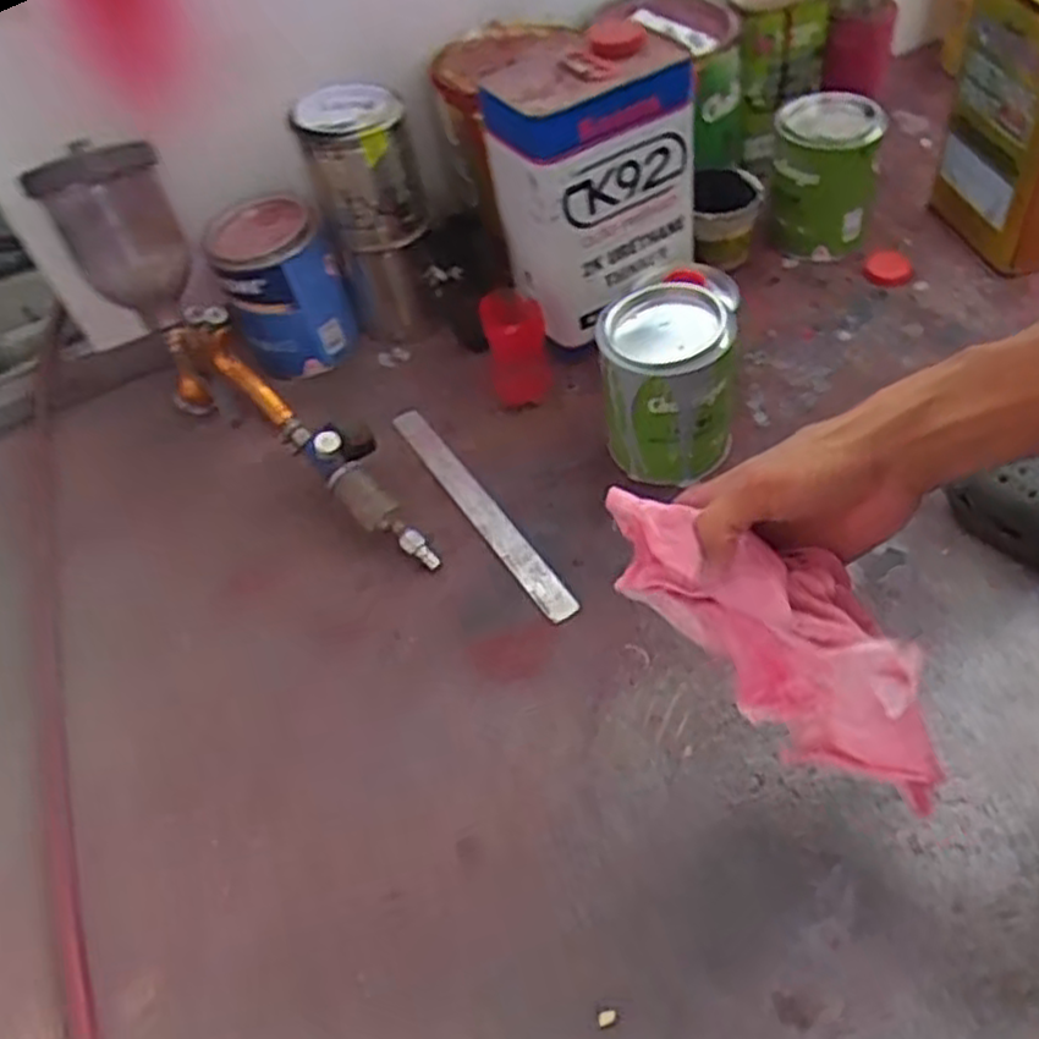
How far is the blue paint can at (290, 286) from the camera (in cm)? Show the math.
Endpoints: (246, 200), (324, 373)
Actual span ≈ 18.2 cm
Span in the image = √((324 - 246)² + (373 - 200)²) = 190 px
Focal length ≈ 880 px
Depth = focal length × actual span / span in the image = 880 × 18.2 / 190 = 84.3 cm
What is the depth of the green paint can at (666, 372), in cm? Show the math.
Endpoints: (666, 282), (666, 488)
Actual span ≈ 17.3 cm
Span in the image = 488 - 282 = 206 px
Depth = focal length × actual span / span in the image = 880 × 17.3 / 206 = 73.9 cm
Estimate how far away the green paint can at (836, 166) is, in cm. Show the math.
Endpoints: (828, 91), (828, 261)
Actual span ≈ 18.0 cm
Span in the image = 261 - 91 = 170 px
Depth = focal length × actual span / span in the image = 880 × 18.0 / 170 = 93.2 cm
